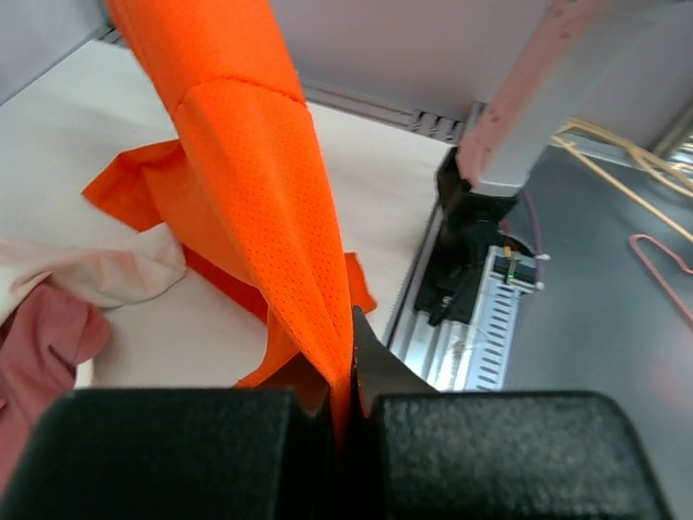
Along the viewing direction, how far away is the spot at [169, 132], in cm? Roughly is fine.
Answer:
It's about 66 centimetres away.
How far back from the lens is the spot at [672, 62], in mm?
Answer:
The depth is 556 millimetres.
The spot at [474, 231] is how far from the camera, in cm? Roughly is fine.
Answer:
Around 44 centimetres.
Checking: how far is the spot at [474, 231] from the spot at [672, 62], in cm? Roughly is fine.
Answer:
Somewhere around 40 centimetres.
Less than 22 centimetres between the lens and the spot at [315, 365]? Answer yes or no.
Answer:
Yes.
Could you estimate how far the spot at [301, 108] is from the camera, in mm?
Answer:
Depth: 107 millimetres.
